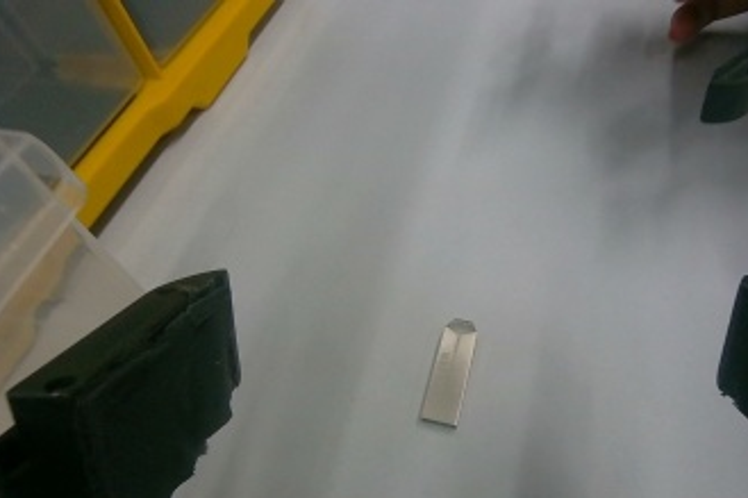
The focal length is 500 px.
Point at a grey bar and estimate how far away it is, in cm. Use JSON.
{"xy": [458, 346], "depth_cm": 17.8}
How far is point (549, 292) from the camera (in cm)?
18.8
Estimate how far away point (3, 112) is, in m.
0.177
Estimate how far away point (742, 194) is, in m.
0.208
